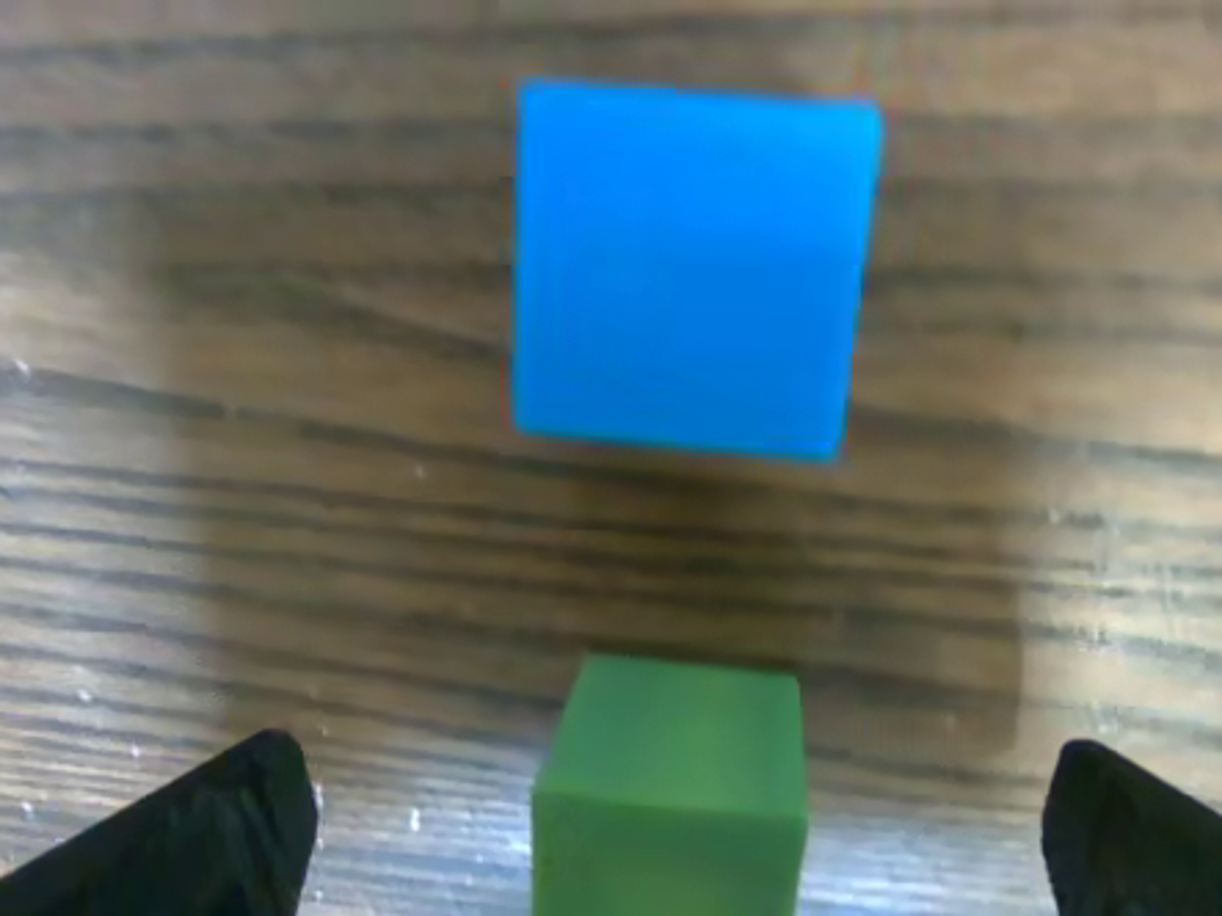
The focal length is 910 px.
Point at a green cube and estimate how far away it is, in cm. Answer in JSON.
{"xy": [671, 809], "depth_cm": 8.4}
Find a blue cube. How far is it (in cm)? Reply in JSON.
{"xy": [690, 263], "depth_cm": 6.8}
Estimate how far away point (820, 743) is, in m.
0.11
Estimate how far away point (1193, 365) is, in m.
0.09
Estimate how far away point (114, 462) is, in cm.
10.6
